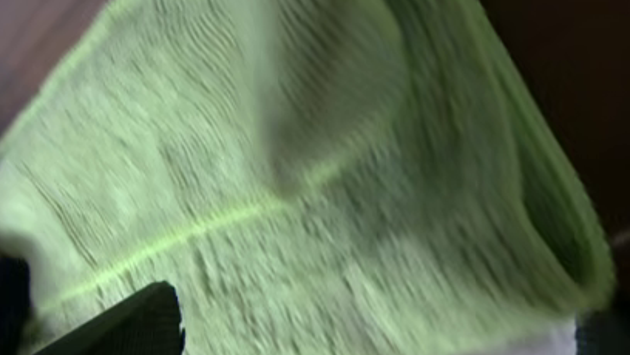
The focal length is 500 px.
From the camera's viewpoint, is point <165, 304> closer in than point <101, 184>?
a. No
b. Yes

b

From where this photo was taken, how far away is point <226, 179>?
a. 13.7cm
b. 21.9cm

a

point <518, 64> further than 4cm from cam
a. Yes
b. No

a

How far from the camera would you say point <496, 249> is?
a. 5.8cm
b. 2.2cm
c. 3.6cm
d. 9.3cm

d

